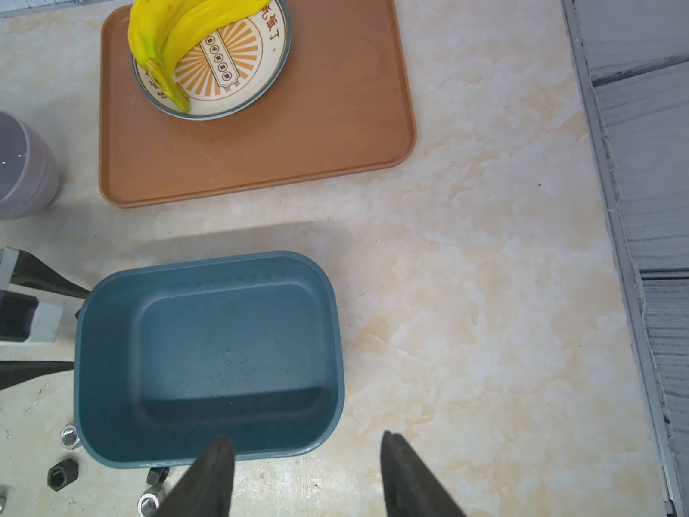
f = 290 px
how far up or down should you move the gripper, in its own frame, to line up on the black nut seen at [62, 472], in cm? down: 23.0
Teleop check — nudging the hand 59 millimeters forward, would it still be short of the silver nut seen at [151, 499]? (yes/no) yes
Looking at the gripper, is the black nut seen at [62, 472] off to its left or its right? left
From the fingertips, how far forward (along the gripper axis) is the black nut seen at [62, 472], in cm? 12.7
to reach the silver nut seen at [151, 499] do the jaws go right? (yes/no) no
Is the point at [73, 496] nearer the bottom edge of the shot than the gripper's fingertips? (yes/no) yes
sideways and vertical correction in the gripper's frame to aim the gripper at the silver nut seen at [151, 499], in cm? left: 16.7 / down: 24.6
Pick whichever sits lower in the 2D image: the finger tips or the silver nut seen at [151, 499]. the silver nut seen at [151, 499]
